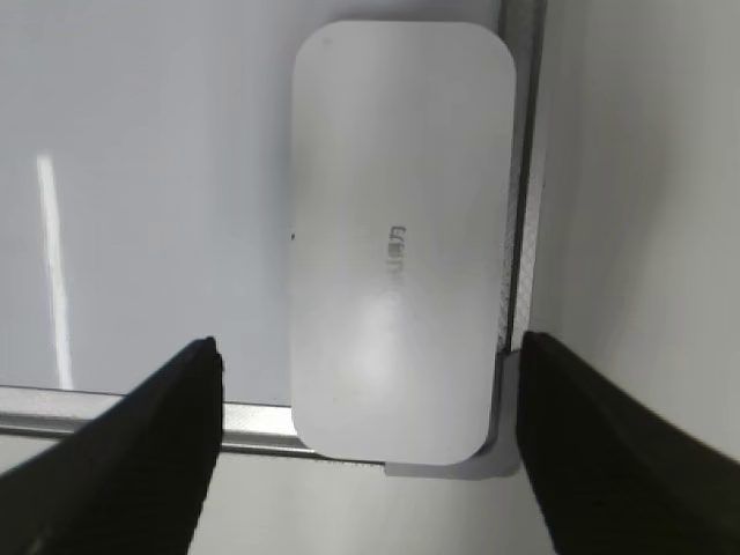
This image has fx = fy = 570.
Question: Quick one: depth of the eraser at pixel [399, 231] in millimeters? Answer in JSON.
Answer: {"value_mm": 172}

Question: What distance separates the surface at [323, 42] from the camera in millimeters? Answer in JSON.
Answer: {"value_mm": 165}

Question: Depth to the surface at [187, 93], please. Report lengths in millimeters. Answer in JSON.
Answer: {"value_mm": 193}

